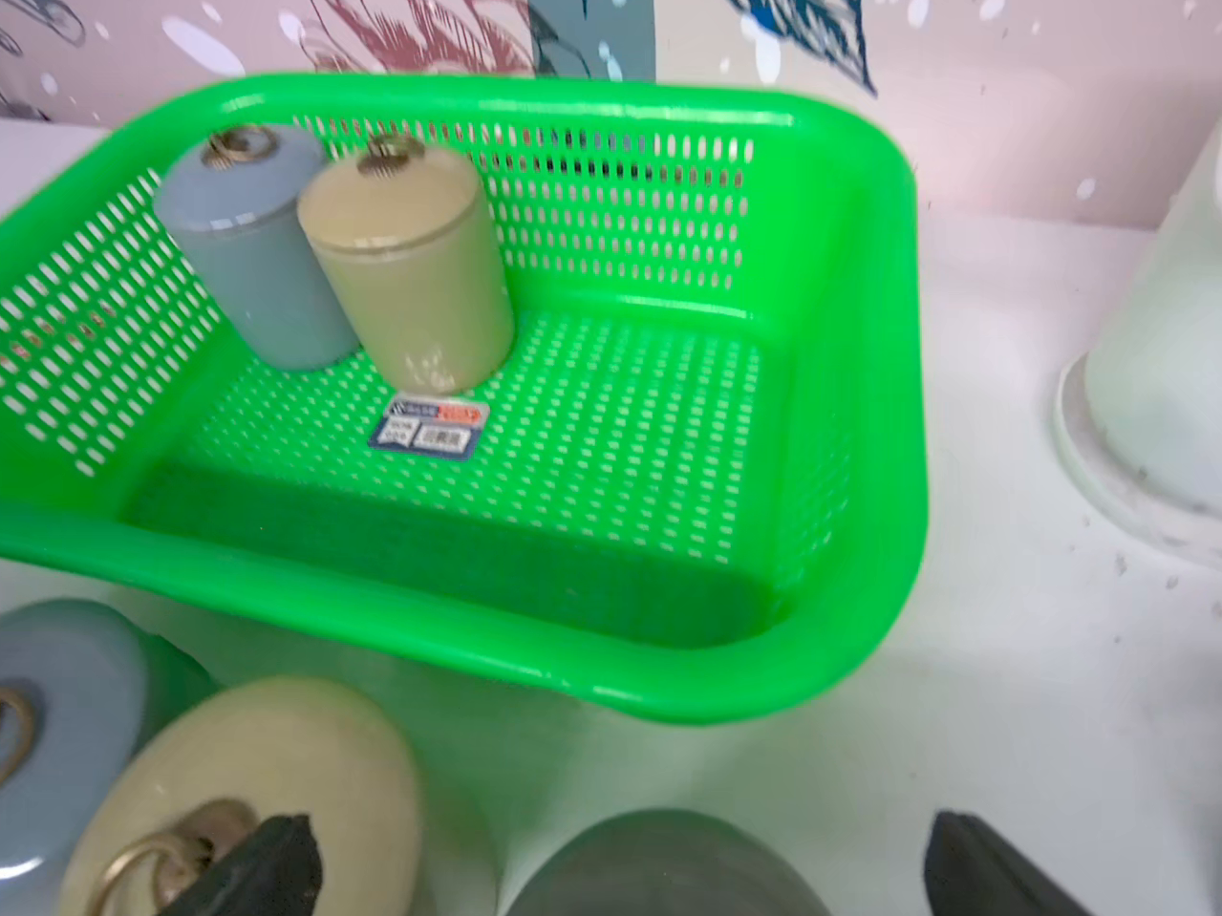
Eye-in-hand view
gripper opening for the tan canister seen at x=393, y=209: 0.076 m
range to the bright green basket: 0.272 m
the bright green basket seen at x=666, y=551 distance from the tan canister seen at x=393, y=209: 0.175 m
